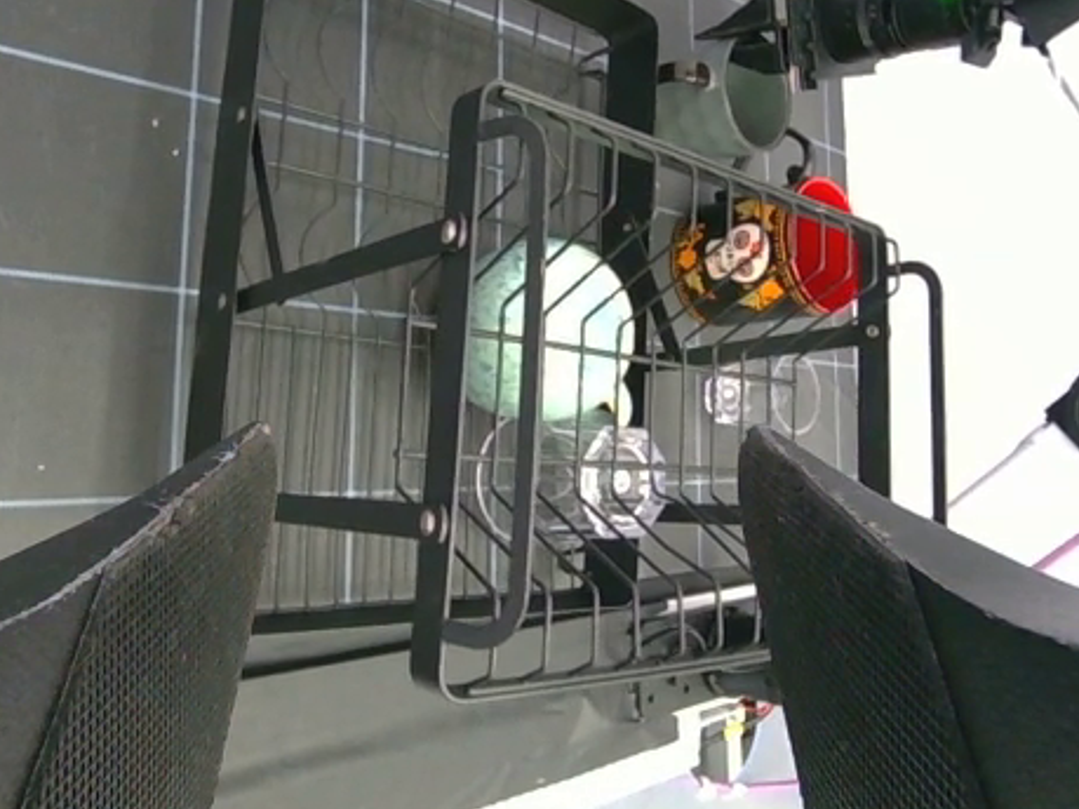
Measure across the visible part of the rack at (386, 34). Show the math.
Real size ≈ 36.2 cm
Edge pixels: (207, 212), (886, 441)
Size in the image = √((886 - 207)² + (441 - 212)²) = 717 px
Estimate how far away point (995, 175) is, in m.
0.891
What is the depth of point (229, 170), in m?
0.461
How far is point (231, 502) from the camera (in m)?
0.122
